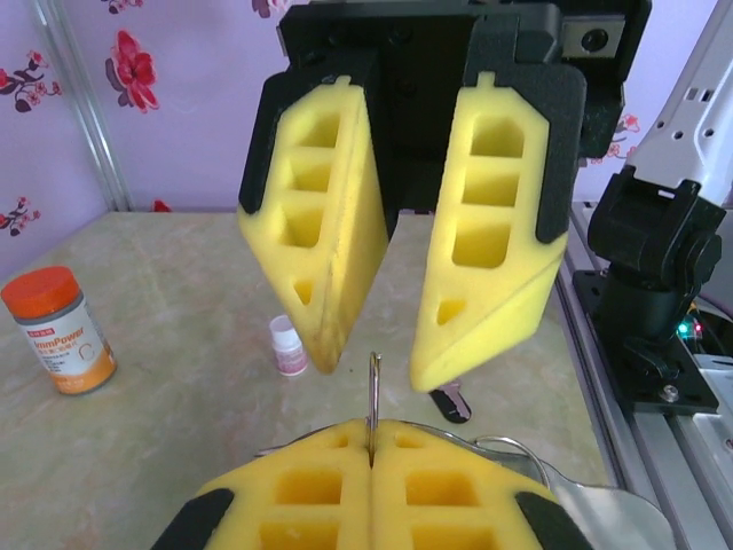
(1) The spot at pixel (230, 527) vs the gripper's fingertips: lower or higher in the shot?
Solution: Lower.
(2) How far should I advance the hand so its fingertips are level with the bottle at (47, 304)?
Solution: 22.8 centimeters.
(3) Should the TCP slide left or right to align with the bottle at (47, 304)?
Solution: Left.
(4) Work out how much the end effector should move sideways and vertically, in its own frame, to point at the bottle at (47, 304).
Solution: 26.2 centimeters left, 12.3 centimeters down.
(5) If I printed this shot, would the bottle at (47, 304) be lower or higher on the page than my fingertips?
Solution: Higher.
